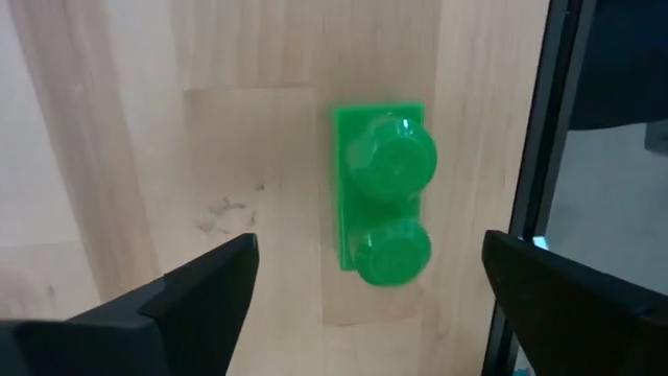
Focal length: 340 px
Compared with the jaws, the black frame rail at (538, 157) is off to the right.
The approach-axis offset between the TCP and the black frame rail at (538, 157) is 6.1 centimeters.
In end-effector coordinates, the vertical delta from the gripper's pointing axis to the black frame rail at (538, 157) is 1.6 centimeters up.
